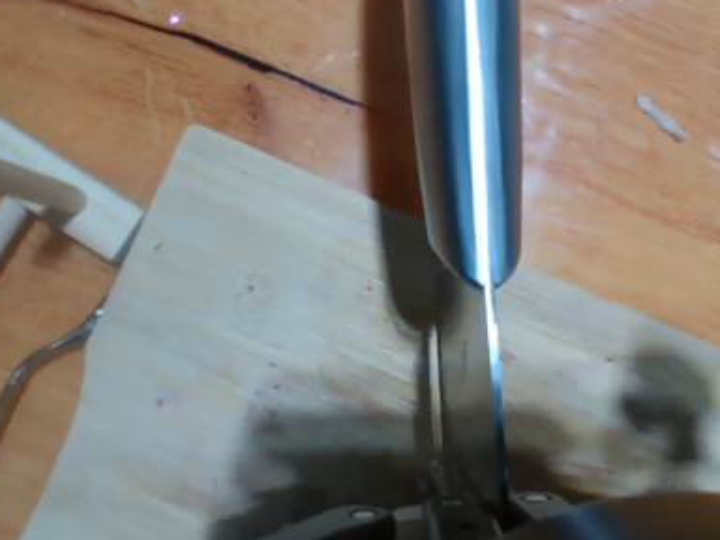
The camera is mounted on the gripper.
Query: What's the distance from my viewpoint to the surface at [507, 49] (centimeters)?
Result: Approximately 17.7 cm
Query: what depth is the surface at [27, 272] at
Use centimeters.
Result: Approximately 28.2 cm
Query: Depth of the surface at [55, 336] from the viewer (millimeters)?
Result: Approximately 280 mm
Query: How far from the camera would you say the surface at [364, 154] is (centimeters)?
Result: Approximately 28.3 cm
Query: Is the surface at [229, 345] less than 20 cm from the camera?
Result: No
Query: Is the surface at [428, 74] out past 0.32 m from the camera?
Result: No
